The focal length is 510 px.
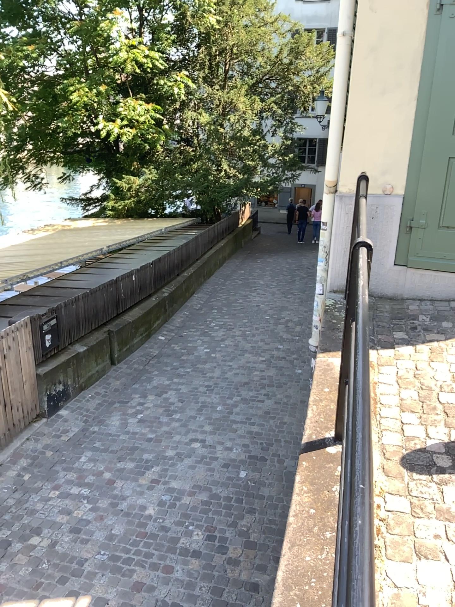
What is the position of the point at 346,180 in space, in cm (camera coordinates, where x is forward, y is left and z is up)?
(381, -88, 91)

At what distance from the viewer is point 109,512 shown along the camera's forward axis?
4.32 meters

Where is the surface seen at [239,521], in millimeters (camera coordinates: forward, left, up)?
(4203, -90, -1821)

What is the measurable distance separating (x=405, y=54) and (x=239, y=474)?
377 centimetres

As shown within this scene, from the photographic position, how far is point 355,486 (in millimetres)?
827

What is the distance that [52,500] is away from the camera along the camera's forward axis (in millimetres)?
4480

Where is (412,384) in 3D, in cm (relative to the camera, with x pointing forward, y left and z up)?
(276, -100, -45)

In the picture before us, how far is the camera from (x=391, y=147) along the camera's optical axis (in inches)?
143

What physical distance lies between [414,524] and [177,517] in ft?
9.18

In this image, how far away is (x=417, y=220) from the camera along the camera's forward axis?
3.70 meters

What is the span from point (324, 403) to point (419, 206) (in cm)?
193

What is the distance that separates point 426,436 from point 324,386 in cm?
51

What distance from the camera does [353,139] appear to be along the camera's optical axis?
3.70m

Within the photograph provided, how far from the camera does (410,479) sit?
2107mm

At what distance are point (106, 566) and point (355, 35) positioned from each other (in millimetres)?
4182

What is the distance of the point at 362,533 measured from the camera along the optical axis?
0.68 meters

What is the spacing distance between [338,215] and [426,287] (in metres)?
0.86

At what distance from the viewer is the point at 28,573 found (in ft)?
12.0
